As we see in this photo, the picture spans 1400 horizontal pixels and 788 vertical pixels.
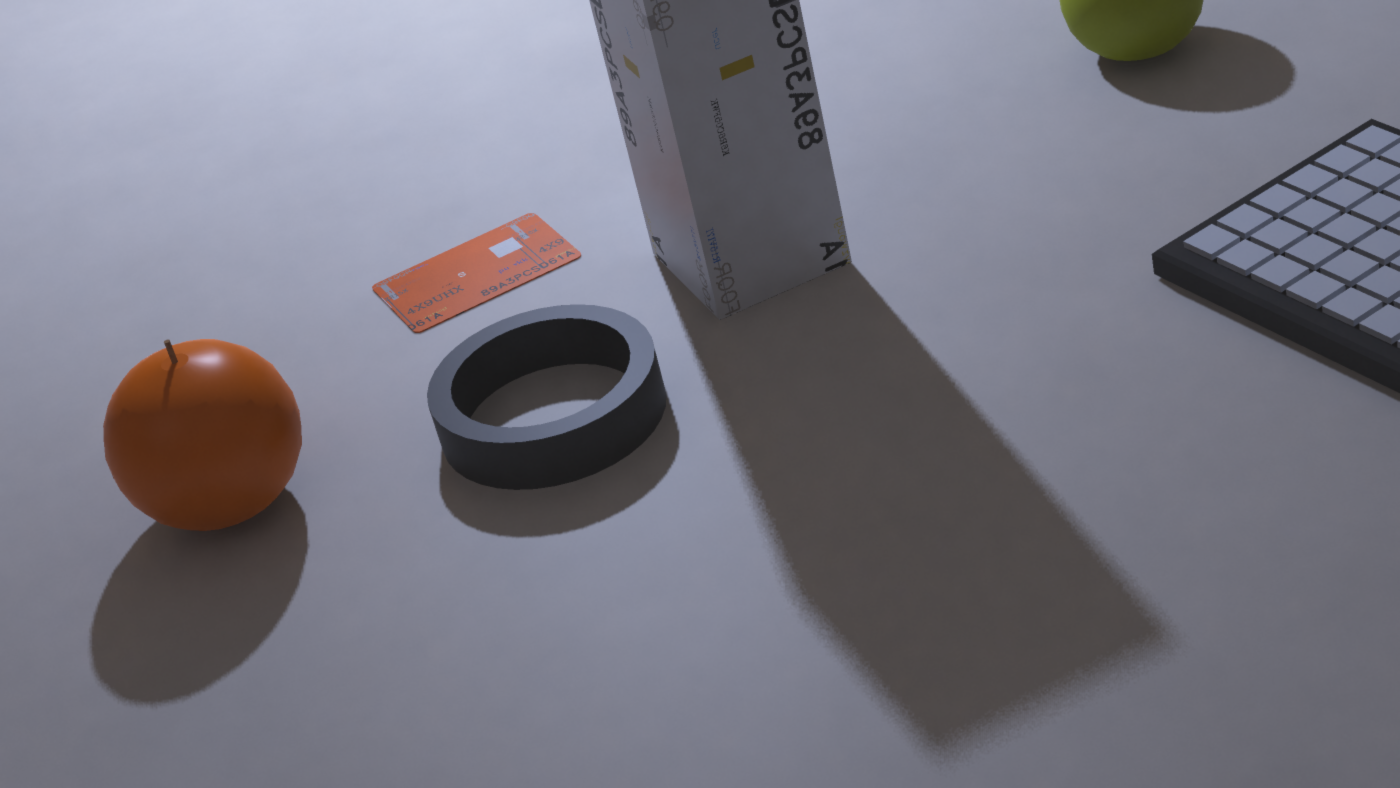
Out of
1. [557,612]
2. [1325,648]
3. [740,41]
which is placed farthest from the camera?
[740,41]

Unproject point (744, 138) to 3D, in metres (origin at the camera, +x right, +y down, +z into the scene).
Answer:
(0.019, -0.106, 1.069)

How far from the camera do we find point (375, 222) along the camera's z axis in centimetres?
123.7

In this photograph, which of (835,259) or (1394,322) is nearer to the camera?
(1394,322)

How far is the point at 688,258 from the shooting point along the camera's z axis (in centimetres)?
111.1

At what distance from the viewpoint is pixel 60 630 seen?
102.2 centimetres

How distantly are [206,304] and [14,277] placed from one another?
4.82 inches

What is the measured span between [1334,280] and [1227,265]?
46 millimetres

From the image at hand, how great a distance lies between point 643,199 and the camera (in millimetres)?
1139

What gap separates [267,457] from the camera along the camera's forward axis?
1.02 metres

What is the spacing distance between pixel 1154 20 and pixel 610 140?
26.8 centimetres

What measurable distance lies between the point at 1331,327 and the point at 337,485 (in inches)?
15.95

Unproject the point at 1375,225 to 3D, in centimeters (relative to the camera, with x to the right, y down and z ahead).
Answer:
(27.3, -6.8, 103.9)

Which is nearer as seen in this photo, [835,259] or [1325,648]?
[1325,648]

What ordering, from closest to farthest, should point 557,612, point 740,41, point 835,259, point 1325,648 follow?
point 1325,648, point 557,612, point 740,41, point 835,259

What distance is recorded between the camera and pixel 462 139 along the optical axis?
50.71 inches

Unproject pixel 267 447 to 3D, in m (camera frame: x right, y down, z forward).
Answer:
(-0.172, 0.021, 1.023)

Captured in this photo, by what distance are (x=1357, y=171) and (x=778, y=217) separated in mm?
242

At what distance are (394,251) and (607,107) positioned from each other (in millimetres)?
144

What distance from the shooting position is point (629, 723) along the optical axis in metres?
0.91

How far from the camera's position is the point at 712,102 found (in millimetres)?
1054

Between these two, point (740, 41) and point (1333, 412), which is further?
point (740, 41)

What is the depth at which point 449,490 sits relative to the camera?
1045 millimetres
